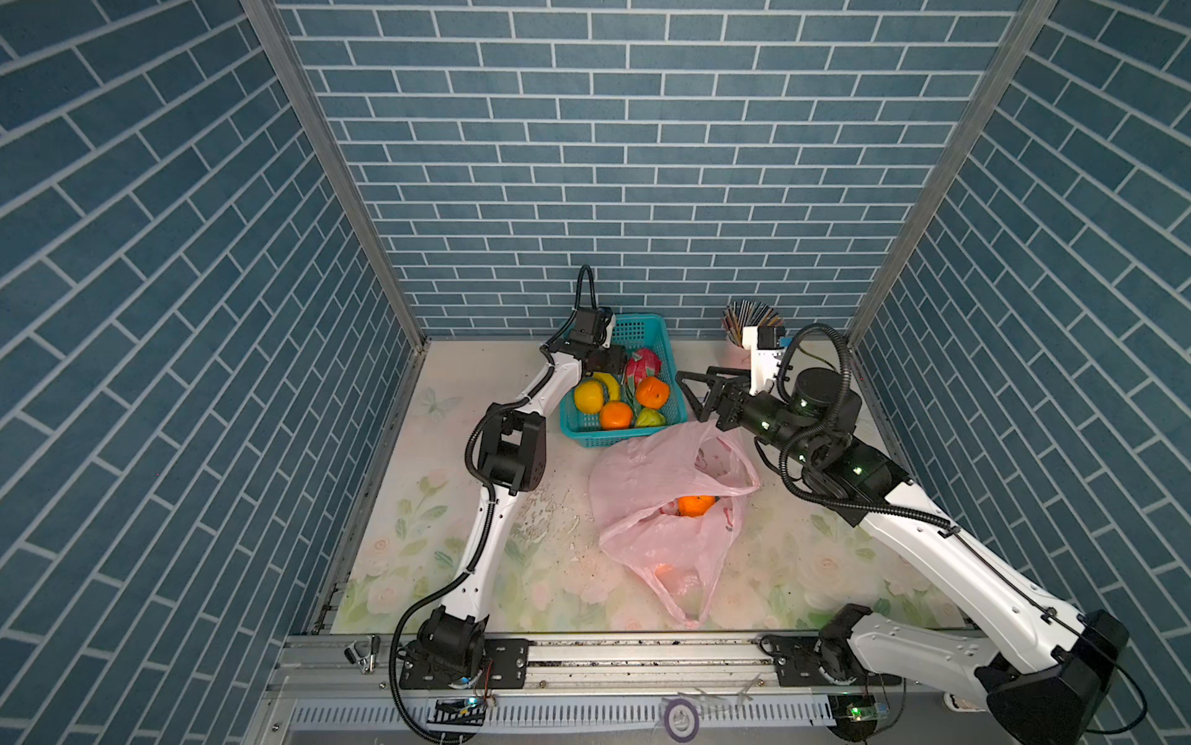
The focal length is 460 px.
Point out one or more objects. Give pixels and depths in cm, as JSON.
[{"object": "aluminium base rail", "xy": [682, 676], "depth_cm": 74.7}]
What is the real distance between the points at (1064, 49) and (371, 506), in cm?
143.1
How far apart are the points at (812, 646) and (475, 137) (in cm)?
109.3
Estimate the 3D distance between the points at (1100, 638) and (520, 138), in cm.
102.7
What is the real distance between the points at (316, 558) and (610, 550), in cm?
56.2
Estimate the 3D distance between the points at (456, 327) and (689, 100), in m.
0.800
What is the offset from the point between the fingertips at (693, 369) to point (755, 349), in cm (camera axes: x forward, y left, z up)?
-8.1, -6.8, 2.3
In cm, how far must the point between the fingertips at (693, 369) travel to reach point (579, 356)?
25.1
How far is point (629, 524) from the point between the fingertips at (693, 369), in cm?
29.6
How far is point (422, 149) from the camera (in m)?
0.885
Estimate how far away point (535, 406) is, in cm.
72.2
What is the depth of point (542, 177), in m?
0.930
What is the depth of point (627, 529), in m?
0.770
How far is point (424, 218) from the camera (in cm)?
99.8
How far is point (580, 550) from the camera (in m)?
0.875
